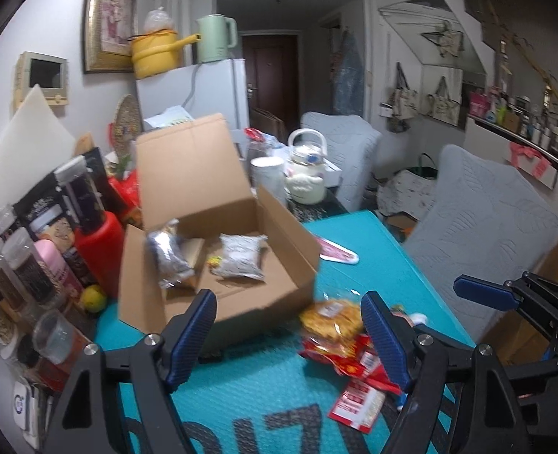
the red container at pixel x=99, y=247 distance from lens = 11.5 inches
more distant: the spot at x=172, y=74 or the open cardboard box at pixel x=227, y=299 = the spot at x=172, y=74
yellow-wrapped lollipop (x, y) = not found
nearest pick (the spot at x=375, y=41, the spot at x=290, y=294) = the spot at x=290, y=294
